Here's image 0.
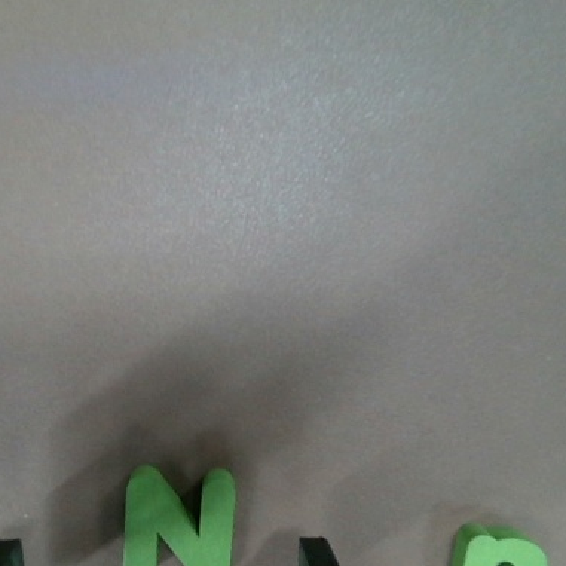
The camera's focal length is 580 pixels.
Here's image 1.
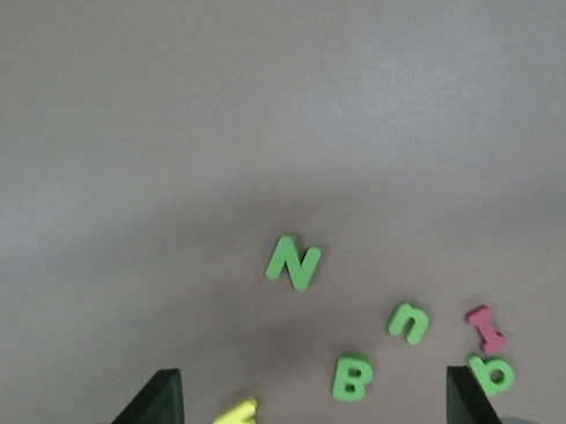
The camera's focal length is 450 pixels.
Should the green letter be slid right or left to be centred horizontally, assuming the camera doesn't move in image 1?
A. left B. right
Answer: A
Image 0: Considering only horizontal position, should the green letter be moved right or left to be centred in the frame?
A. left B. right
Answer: B
